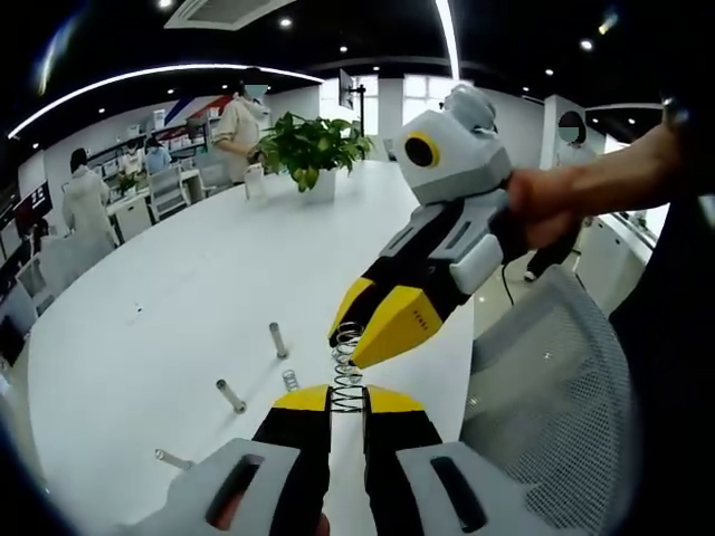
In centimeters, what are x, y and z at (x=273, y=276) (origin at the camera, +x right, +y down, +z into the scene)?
(-15.0, -0.5, 43.8)

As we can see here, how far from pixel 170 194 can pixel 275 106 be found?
492.6 centimetres

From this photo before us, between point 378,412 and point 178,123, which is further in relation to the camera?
point 178,123

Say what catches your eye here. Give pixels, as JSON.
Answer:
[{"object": "spring", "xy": [348, 370]}]

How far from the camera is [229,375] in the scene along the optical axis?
0.259 meters

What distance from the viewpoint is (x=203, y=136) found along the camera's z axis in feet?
9.787

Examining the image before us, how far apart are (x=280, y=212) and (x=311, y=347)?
1.836 ft

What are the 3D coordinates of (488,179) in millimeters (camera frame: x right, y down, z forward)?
(82, -60, 114)

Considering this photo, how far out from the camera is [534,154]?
341.2 centimetres

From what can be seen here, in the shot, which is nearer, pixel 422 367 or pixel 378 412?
pixel 378 412

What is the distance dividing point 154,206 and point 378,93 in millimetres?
5277

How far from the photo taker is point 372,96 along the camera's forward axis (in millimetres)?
4455

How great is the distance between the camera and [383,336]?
105 mm

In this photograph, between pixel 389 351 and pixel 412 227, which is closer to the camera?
pixel 389 351

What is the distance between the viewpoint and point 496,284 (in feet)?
5.607

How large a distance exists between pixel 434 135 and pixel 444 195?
46mm

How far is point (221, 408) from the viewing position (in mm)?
220

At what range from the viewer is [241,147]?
1161 millimetres
